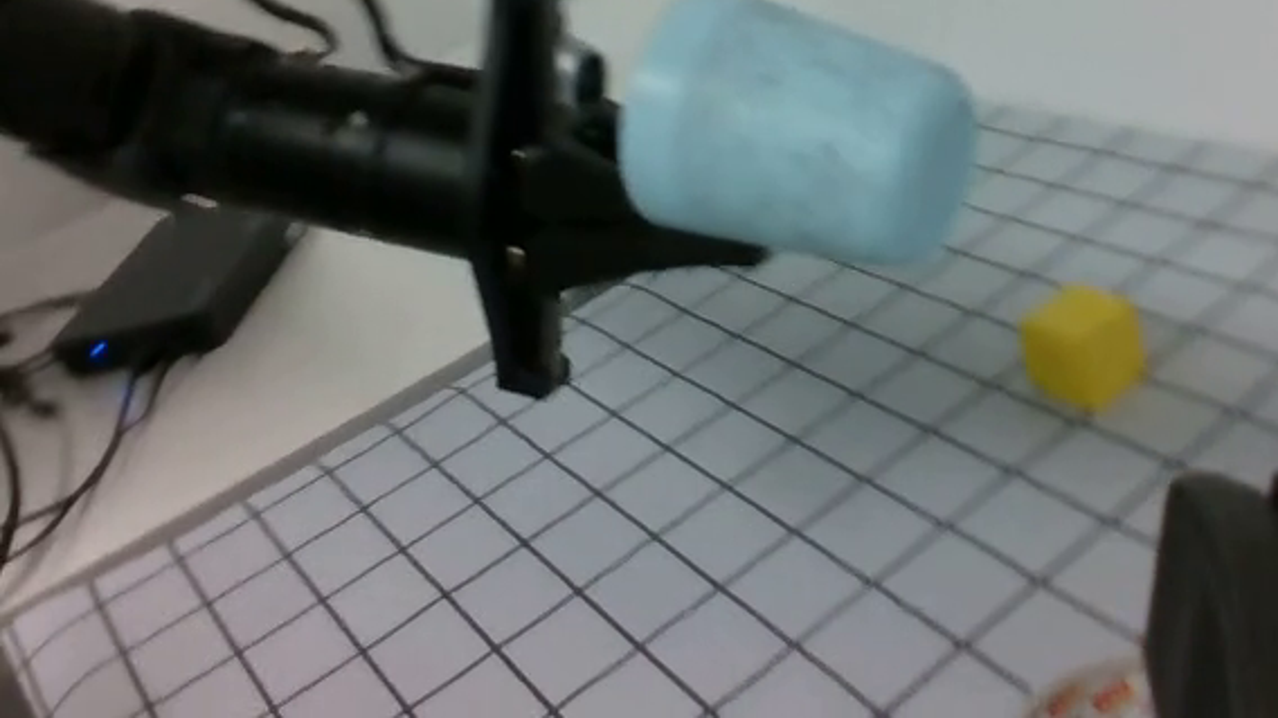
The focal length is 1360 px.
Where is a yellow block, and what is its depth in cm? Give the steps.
Pixel: (1083, 340)
Edges: (1035, 384), (1132, 307)
Apparent size = sqrt((1132 - 1035)^2 + (384 - 307)^2) = 124 px
Actual size ≈ 5.0 cm
Distance from the camera = focal length * actual size / apparent size = 1360 * 5.0 / 124 = 54.8 cm
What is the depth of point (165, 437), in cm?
72.1
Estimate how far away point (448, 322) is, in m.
0.747
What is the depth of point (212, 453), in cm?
69.4
